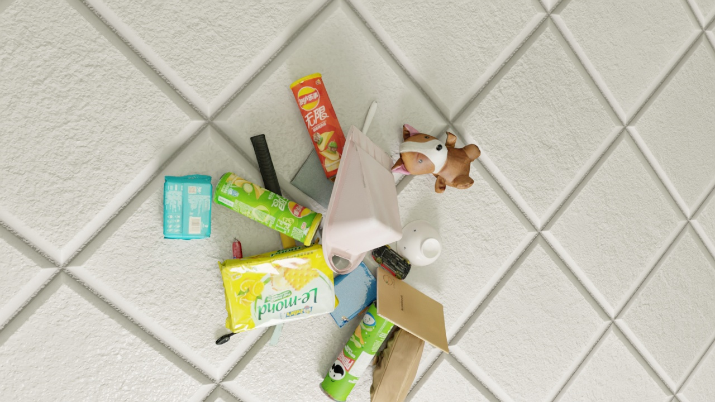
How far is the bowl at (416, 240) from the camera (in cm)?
122.3
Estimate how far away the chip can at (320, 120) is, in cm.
108.1
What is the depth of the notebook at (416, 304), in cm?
118.3
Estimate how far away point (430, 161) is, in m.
1.115
